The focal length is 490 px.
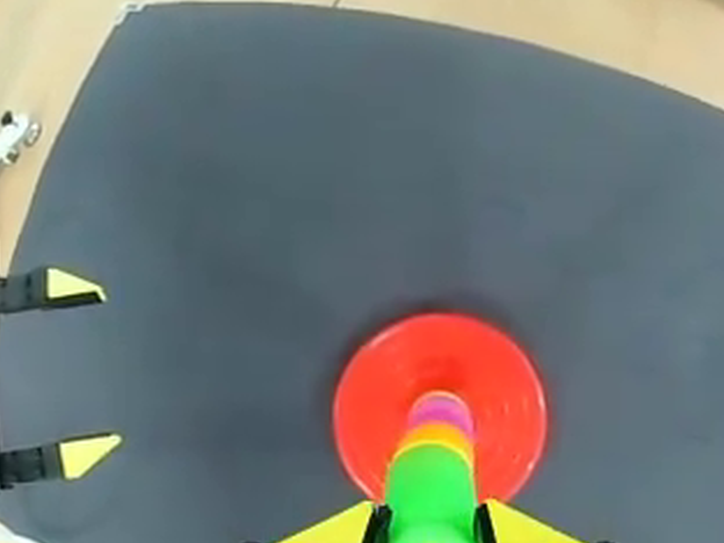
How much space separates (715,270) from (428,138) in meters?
0.29

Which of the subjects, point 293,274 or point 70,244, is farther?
point 70,244

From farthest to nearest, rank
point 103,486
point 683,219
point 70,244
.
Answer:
point 70,244
point 103,486
point 683,219

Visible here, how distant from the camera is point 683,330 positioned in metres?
0.36

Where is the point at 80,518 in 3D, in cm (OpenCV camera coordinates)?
(-31.5, 24.4, 41.4)

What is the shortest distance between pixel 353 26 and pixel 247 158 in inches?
6.95

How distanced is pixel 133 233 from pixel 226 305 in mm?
136

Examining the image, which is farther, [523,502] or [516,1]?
[516,1]

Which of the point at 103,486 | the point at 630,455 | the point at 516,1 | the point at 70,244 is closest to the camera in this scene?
the point at 630,455

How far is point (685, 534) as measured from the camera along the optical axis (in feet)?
1.04

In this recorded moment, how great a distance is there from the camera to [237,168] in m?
0.46

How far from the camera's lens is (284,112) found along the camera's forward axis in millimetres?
460

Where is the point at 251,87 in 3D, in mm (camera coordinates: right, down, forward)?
(-118, -190, 473)

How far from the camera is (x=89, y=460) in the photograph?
0.776 feet

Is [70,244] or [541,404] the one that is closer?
[541,404]

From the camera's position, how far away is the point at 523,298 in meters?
0.39

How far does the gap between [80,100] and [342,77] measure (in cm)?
34.1

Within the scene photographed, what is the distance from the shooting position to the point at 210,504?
39.5 centimetres

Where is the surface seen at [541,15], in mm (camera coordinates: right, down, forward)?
(486, -774, 1237)

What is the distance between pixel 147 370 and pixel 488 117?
393 mm

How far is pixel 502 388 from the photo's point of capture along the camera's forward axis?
354mm

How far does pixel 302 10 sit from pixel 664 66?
1.17 meters

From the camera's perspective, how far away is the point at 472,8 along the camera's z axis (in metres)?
1.28
